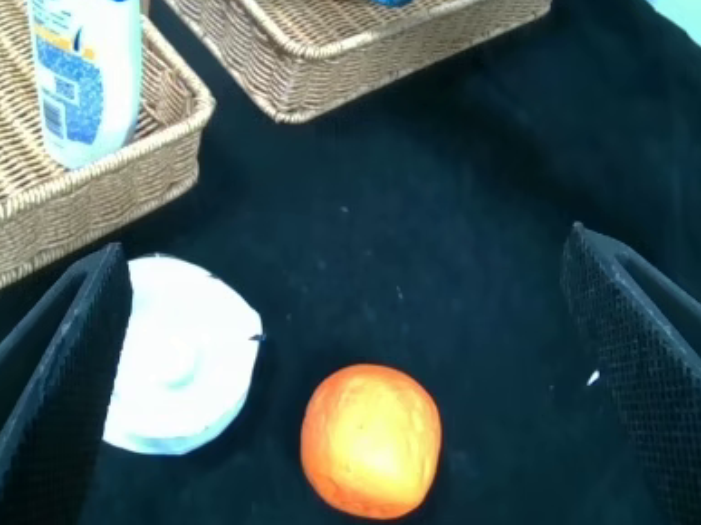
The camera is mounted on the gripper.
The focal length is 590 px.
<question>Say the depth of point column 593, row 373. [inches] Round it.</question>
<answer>Estimated at 16 inches.</answer>
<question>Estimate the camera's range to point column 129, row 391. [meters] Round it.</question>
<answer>I'd say 0.29 meters.</answer>
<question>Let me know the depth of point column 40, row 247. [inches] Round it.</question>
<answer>Maybe 12 inches.</answer>
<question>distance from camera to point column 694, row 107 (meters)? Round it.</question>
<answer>Its depth is about 0.64 meters.</answer>
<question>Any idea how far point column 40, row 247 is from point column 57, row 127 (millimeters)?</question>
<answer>Roughly 70 millimeters in a straight line.</answer>
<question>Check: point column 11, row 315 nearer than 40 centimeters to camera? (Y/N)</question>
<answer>Y</answer>
